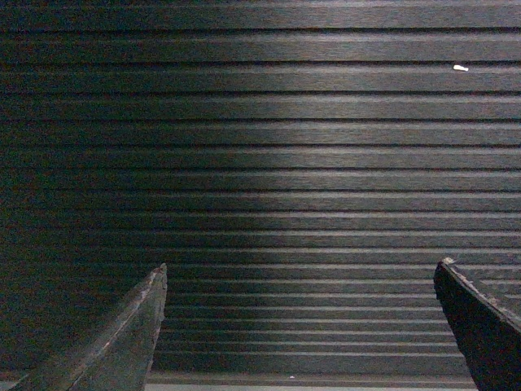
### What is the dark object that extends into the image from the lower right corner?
A gripper finger

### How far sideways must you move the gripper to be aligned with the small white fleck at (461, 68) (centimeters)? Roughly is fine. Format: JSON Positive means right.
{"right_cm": 14}

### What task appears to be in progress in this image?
An empty gripper appears to be facing a dark, ridged surface, with no clear task visible.

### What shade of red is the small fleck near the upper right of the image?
It is white, not red.

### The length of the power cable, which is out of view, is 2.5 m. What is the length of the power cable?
2.5 m

